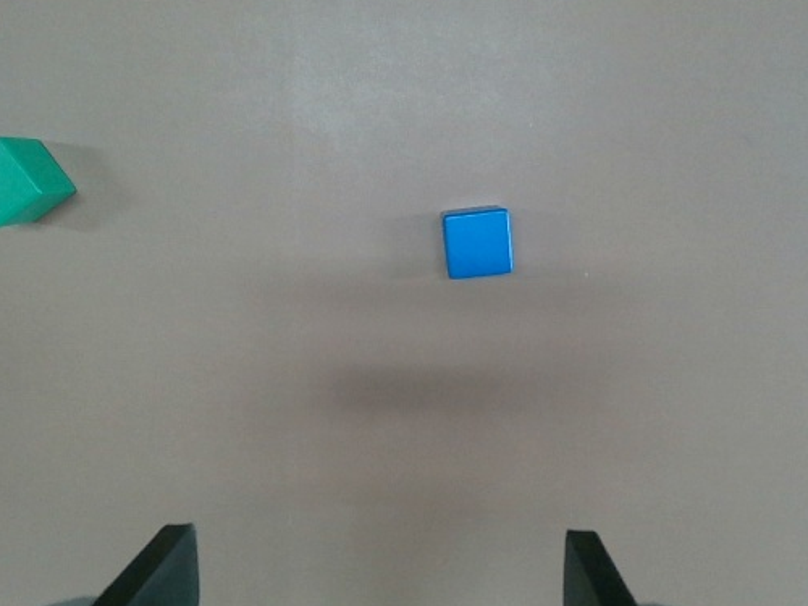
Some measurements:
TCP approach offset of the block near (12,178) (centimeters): 31
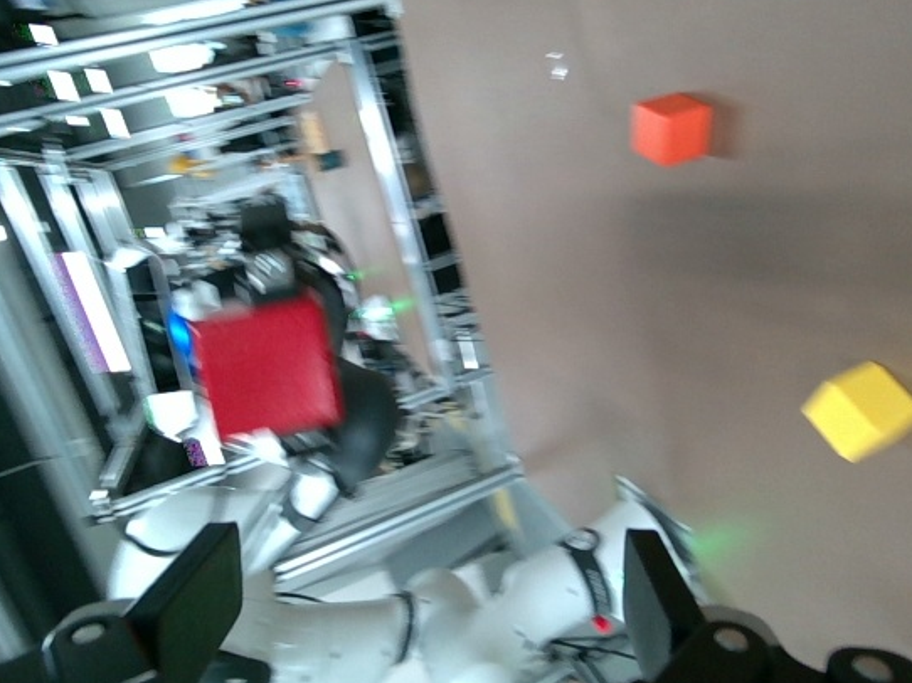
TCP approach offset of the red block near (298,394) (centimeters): 16
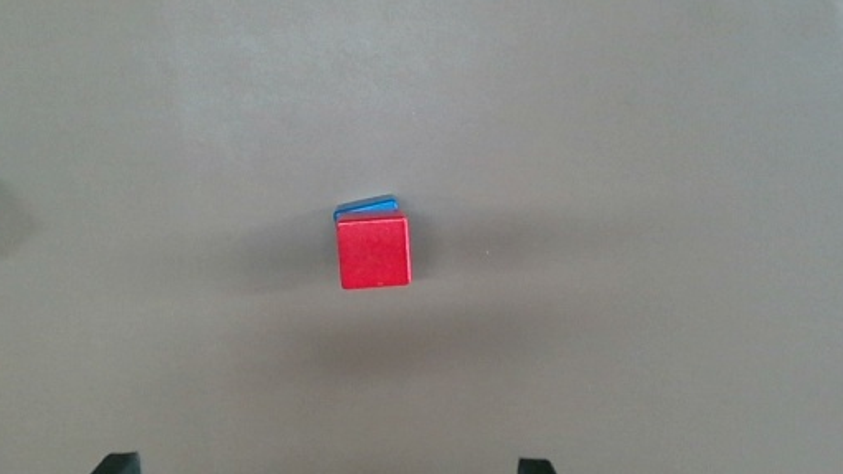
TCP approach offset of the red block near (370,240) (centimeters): 29
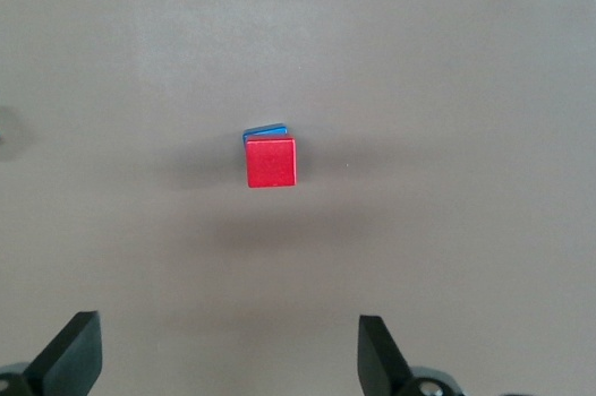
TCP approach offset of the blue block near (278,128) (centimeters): 34
